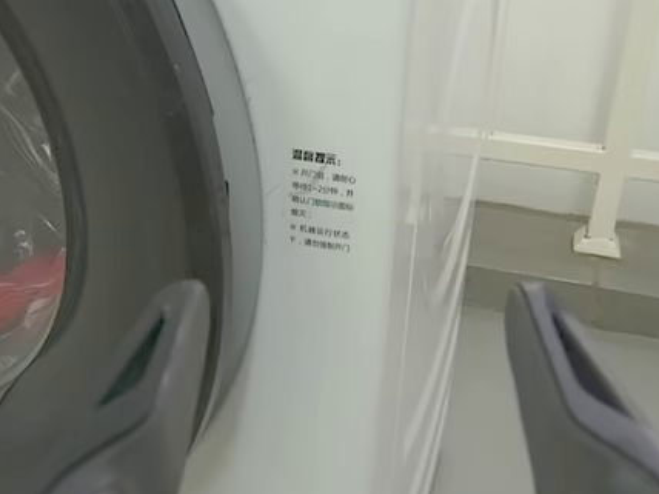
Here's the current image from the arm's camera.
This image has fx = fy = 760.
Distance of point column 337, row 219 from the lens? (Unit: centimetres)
Approximately 33.2 cm.
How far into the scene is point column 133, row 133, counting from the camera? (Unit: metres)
Approximately 0.295 m.
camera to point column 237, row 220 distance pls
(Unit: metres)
Approximately 0.320 m.
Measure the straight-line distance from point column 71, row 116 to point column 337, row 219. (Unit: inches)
Approximately 4.8 in.
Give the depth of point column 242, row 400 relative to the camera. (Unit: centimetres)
Approximately 39.4 cm.
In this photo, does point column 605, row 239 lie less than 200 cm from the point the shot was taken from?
Yes.
